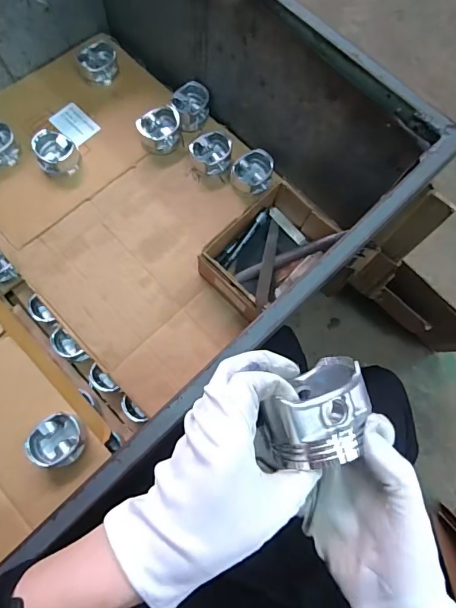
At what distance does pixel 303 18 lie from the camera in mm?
549

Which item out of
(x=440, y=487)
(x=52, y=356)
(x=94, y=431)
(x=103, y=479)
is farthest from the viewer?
(x=440, y=487)

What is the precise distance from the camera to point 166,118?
792 mm

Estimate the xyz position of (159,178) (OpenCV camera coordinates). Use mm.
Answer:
(-131, -239, 801)

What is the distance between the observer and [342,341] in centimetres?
110.8

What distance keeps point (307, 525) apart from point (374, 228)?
29.5 cm

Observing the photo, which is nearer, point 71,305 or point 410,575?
point 410,575

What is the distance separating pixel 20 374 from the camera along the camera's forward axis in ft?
2.253

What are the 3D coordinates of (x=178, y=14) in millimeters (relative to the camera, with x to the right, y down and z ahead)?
(-85, -492, 711)

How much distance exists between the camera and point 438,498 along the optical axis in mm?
1015

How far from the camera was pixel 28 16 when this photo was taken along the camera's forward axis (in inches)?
29.84

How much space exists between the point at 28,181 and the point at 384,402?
71.8cm

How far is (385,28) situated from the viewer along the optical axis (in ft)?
4.610

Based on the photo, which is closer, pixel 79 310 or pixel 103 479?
pixel 103 479

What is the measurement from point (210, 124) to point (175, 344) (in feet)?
1.489

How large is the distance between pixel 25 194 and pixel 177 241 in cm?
29.3

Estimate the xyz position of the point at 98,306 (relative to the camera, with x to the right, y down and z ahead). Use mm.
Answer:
(-222, 5, 723)

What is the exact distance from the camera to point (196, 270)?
0.749 m

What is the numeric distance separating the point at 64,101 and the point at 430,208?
2.328ft

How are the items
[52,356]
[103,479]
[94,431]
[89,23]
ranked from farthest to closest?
1. [89,23]
2. [52,356]
3. [94,431]
4. [103,479]

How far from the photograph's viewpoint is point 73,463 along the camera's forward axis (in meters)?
0.622

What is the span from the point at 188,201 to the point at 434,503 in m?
0.878

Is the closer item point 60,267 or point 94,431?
point 94,431
